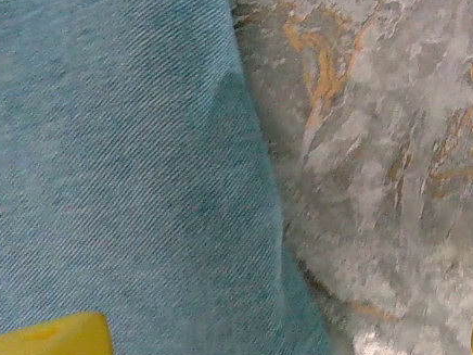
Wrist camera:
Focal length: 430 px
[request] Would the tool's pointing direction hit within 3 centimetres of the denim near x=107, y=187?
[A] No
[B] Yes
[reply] A
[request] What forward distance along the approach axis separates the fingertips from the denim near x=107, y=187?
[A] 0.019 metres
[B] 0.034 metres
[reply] B
